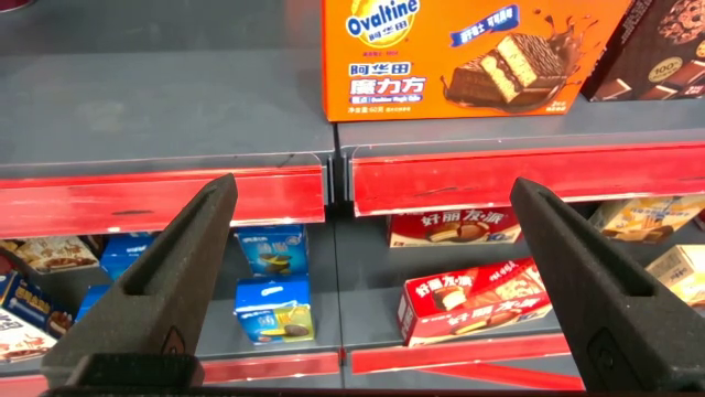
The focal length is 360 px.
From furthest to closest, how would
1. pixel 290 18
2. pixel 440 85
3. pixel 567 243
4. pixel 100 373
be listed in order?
pixel 290 18, pixel 440 85, pixel 567 243, pixel 100 373

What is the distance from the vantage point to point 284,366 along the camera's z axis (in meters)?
0.572

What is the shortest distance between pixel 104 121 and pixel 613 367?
1.016ft

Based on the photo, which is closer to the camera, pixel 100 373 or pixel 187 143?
pixel 100 373

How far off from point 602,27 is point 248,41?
27.2cm

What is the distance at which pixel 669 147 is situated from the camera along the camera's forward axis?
24.4 cm

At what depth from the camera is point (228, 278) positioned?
2.051 feet

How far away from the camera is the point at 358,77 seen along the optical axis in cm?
22.5

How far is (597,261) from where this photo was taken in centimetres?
8.8

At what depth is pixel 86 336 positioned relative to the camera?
0.066 metres

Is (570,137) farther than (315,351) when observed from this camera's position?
No

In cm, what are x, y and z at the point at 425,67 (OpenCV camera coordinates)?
(4.7, -8.1, 22.4)

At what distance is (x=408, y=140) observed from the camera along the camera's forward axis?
0.242 metres

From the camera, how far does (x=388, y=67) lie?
222 mm

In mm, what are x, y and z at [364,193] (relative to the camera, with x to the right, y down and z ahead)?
(9, -3, 245)

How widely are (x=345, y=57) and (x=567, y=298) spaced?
0.573 ft

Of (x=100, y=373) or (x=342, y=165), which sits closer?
(x=100, y=373)

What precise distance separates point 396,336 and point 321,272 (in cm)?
16.7

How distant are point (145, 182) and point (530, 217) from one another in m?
0.221

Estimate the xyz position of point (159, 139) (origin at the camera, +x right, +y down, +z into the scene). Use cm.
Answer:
(-13.2, -4.0, 24.6)

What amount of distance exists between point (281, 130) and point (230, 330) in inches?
17.26

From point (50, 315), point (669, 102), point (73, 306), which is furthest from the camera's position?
point (73, 306)

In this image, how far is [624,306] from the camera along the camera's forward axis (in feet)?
0.243
